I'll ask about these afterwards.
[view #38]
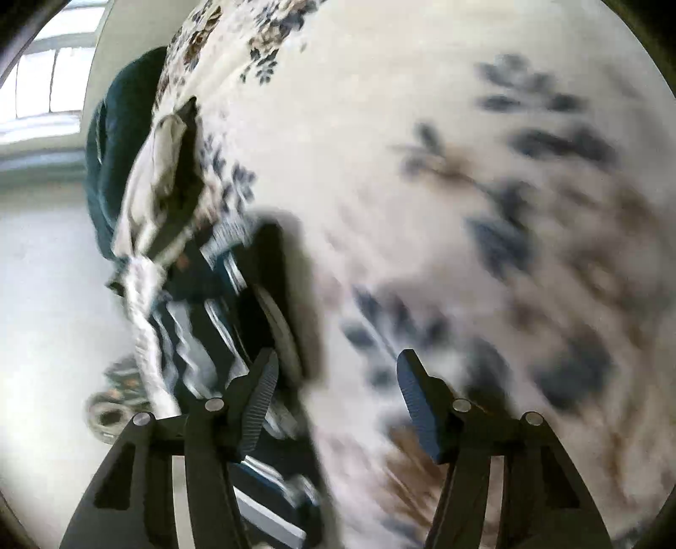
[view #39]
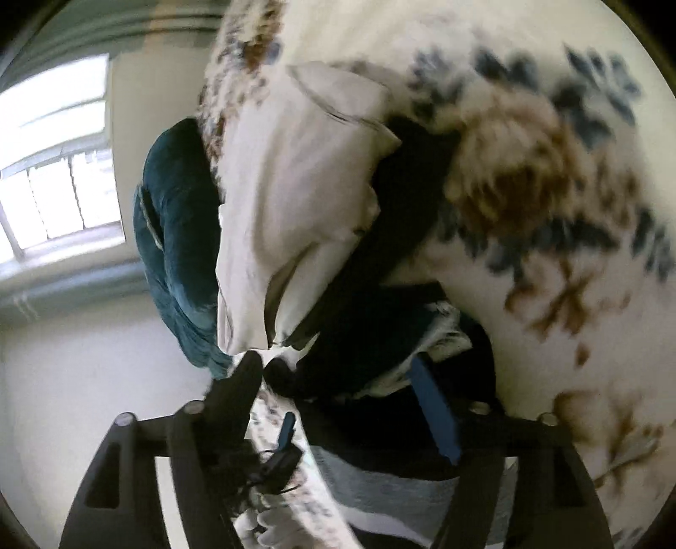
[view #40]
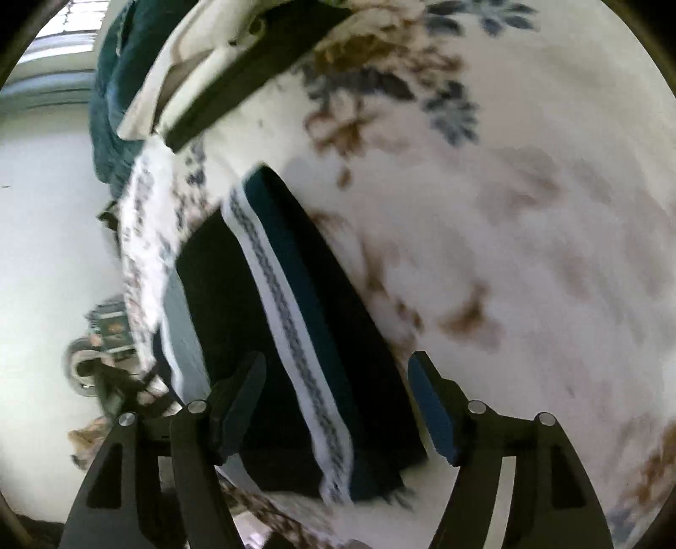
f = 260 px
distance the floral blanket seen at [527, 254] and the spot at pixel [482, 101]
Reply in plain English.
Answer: roughly 8.9 centimetres
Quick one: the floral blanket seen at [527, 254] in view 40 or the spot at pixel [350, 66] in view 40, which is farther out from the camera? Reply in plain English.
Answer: Farther: the spot at pixel [350, 66] in view 40
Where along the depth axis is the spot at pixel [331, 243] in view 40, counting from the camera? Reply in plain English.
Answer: About 17.7 centimetres from the camera.
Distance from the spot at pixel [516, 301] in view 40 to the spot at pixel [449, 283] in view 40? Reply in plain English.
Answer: Roughly 3.9 centimetres.
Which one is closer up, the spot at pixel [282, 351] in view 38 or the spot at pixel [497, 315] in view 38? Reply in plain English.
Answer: Looks like the spot at pixel [497, 315] in view 38.
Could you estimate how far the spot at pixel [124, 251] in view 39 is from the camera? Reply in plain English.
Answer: About 135.3 centimetres from the camera.
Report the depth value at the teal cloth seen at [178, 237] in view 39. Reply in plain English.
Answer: I'd say 54.5 centimetres.
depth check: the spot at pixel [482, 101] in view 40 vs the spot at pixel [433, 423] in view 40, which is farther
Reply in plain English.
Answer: The spot at pixel [482, 101] in view 40 is deeper.
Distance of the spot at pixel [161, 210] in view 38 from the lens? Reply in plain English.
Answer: Maybe 32.9 centimetres.
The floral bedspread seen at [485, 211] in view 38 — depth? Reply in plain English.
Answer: I'd say 12.0 centimetres.
